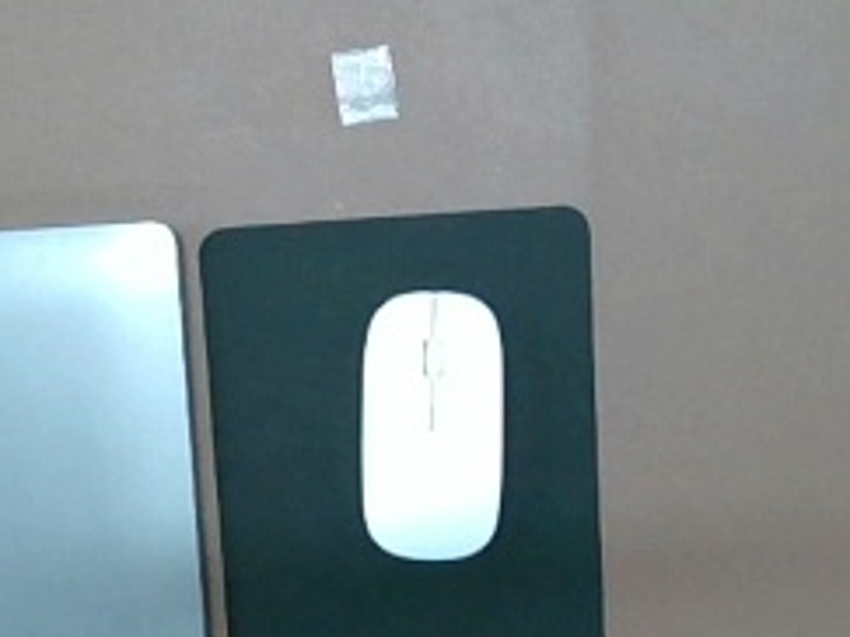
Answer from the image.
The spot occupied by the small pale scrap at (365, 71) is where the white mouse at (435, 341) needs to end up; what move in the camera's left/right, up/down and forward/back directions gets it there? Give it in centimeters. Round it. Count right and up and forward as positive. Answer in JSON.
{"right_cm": -3, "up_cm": 11, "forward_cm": -1}
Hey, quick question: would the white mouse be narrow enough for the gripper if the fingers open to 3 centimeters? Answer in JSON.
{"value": false}
